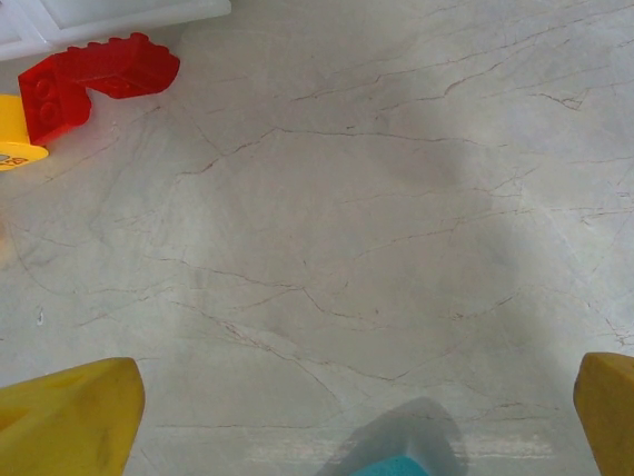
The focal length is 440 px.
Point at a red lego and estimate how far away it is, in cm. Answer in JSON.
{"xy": [127, 68], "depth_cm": 23.3}
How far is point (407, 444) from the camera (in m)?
0.201
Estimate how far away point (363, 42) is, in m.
0.222
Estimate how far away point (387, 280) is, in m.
0.210
